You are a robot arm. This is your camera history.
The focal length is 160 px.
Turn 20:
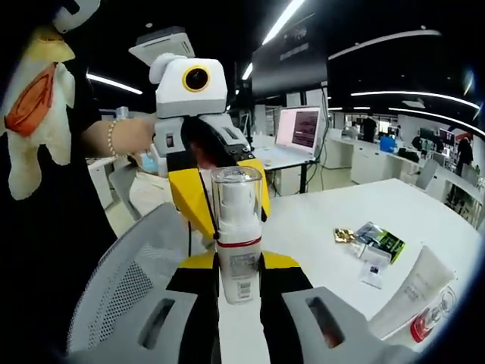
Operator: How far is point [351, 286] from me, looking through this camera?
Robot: 20.9 centimetres
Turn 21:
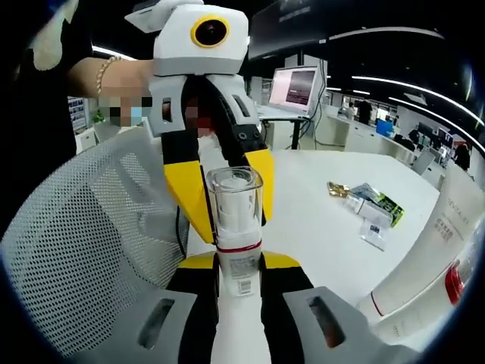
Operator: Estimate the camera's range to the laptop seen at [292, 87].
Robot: 64.6 centimetres
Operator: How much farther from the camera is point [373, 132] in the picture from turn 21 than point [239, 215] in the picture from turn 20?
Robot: 183.7 centimetres
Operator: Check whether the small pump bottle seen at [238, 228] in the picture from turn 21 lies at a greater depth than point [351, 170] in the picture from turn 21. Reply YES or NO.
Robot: NO
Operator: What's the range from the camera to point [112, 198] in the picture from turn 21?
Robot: 15.3 centimetres
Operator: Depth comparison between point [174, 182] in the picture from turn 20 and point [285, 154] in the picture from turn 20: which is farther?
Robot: point [285, 154] in the picture from turn 20
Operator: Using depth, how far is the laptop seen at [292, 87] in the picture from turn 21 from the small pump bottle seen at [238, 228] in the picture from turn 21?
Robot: 78.3 centimetres
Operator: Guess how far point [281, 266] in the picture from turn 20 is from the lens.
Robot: 8.3 centimetres
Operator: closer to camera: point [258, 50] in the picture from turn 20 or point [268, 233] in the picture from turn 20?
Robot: point [268, 233] in the picture from turn 20
